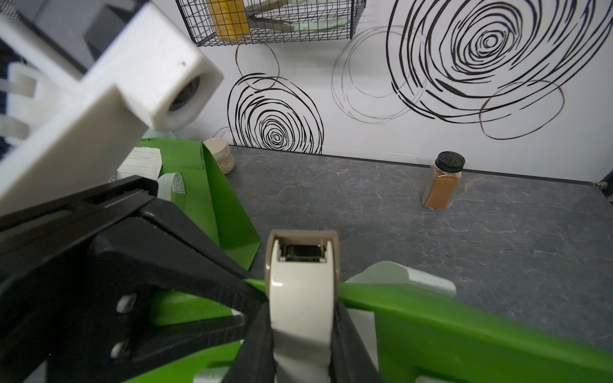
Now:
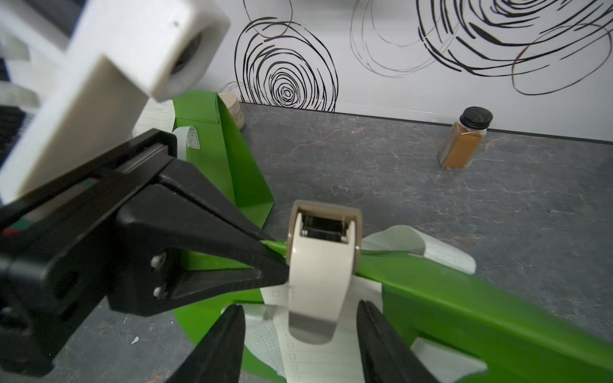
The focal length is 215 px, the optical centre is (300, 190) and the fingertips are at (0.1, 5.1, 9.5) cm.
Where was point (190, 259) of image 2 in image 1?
[161, 311]
